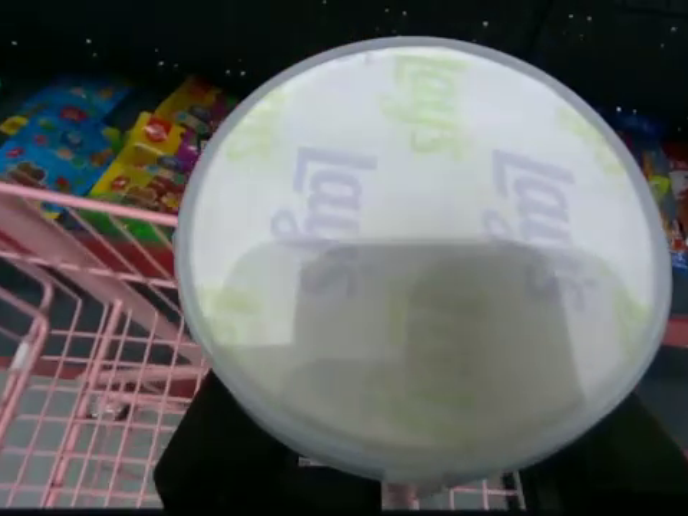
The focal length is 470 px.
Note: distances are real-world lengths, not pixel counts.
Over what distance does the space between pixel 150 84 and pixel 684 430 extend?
3.570 feet

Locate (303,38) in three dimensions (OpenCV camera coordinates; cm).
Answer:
(-4.9, -27.6, 59.1)

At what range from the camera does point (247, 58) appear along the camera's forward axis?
622 millimetres

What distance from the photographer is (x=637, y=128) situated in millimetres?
610

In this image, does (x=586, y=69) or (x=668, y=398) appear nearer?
(x=586, y=69)

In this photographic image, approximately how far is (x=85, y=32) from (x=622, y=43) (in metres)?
0.670

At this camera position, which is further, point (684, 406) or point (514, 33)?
point (684, 406)

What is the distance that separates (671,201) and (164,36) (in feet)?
2.181

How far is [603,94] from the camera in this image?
2.014 feet

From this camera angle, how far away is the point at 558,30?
0.547 meters

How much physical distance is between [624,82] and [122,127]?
65.6 centimetres

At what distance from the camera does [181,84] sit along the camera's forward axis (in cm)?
65.8

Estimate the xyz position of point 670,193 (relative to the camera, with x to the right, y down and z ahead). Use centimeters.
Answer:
(40.0, -7.9, 55.3)

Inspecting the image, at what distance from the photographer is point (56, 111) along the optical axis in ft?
1.974

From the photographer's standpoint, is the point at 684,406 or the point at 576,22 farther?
the point at 684,406

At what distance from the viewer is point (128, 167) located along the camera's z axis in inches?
21.76

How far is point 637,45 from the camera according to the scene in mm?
553

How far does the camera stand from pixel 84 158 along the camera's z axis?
0.567m

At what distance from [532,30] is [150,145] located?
1.564 feet

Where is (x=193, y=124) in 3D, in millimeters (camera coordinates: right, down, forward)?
(-189, -168, 598)

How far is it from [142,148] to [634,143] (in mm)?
618
